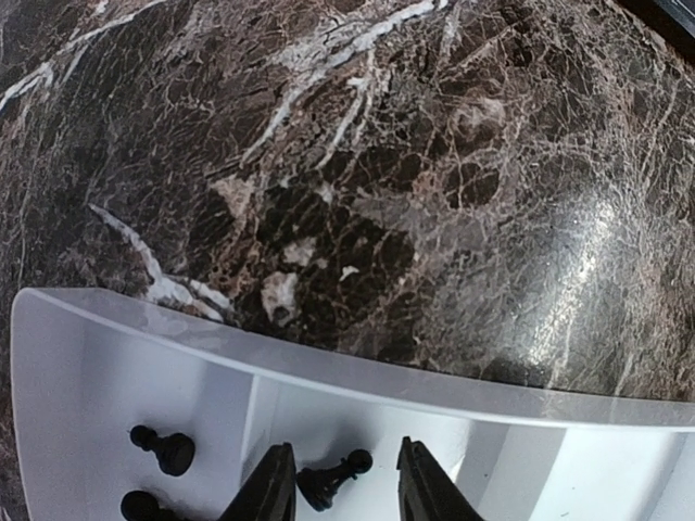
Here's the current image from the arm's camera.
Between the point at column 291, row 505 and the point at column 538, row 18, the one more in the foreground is the point at column 291, row 505.
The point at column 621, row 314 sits 107 millimeters from the camera.
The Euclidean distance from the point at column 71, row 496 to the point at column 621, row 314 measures 228 millimeters.
